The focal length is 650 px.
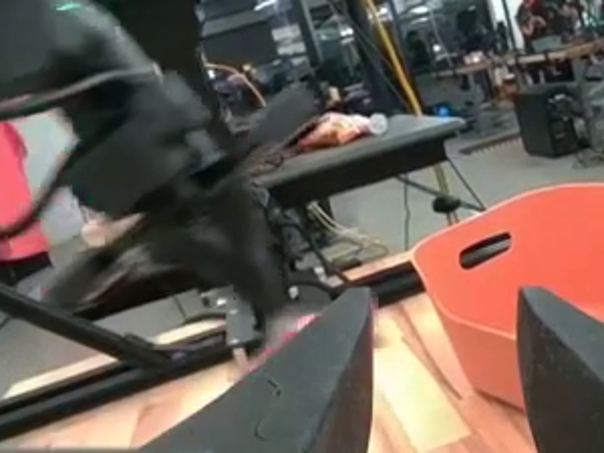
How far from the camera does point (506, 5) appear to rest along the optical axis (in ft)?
15.58

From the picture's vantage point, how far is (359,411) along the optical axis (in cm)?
8.7

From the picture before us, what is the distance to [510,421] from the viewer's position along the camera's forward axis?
1.471 feet

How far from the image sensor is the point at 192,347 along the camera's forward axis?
747 millimetres

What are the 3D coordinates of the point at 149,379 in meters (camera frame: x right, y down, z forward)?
(-0.156, 0.160, 0.722)

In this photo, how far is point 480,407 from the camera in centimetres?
47.9

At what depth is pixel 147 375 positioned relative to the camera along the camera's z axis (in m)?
0.72

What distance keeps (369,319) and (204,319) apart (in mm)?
762

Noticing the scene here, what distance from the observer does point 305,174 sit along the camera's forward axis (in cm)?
105.7

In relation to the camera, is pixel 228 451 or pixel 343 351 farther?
pixel 343 351

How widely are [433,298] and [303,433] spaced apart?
1.508 ft

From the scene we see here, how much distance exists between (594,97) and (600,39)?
39.6cm

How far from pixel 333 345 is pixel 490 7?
17.274 feet

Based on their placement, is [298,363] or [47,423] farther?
[47,423]

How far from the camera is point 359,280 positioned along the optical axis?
78.7 cm

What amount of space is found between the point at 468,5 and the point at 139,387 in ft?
15.66

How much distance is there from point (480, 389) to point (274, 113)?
10.46 inches

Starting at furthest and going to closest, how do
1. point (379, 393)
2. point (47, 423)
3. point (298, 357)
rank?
point (47, 423), point (379, 393), point (298, 357)

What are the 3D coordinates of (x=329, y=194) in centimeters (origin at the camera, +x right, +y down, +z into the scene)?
(4.8, -5.3, 106.8)

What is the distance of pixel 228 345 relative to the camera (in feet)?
2.39

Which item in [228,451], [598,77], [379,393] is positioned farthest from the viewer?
[598,77]

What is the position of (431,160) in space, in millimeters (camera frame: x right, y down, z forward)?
(221, -112, 1082)

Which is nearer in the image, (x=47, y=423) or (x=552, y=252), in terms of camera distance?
(x=552, y=252)
